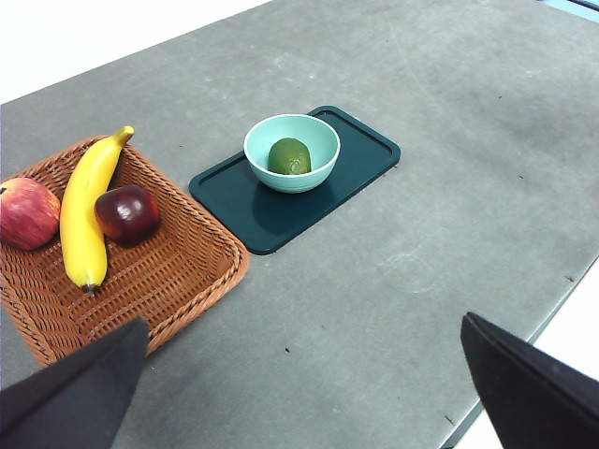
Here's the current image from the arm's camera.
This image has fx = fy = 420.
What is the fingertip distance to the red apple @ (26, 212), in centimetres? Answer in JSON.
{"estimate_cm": 42.4}
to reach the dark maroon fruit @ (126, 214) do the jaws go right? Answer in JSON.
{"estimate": false}
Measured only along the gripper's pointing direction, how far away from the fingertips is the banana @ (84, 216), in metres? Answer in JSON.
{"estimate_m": 0.323}
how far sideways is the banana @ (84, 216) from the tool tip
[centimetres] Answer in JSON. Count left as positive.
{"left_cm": 23.7}
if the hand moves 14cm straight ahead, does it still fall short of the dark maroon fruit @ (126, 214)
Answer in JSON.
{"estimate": true}
